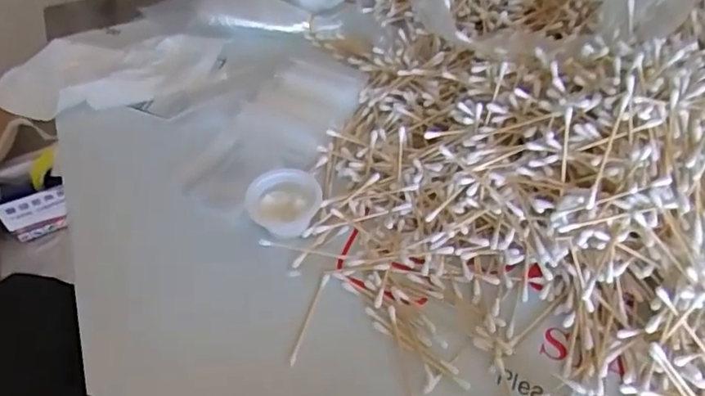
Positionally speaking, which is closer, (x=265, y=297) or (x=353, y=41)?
(x=265, y=297)

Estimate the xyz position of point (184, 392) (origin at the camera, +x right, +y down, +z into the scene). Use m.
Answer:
(-0.105, 0.122, 0.368)

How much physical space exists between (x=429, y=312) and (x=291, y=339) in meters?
0.094

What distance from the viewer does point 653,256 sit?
0.363 metres

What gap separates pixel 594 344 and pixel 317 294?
181 millimetres

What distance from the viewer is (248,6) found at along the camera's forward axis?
58.2 centimetres

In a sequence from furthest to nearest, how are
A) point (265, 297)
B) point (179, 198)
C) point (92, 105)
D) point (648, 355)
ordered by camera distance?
point (92, 105)
point (179, 198)
point (265, 297)
point (648, 355)

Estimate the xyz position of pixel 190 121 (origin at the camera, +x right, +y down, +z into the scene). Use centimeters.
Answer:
(-14.1, -6.7, 51.1)

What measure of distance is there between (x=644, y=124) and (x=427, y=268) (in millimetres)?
165

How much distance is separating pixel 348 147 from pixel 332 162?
2.2 cm

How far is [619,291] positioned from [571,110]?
0.394 ft

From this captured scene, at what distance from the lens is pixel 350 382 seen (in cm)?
36.6

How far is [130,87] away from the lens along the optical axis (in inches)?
20.27

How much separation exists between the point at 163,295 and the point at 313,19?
30.3 cm

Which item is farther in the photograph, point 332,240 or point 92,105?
point 92,105

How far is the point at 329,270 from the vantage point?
0.415m

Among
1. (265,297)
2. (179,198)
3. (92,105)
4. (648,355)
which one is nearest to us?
(648,355)

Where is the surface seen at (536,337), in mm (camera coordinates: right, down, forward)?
(120, 91, 382)

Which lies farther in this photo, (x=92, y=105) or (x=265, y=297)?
(x=92, y=105)

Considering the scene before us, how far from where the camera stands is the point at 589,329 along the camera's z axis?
0.373 metres

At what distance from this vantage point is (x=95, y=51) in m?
0.553

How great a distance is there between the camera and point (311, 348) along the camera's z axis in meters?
0.382

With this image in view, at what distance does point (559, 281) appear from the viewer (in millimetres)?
405
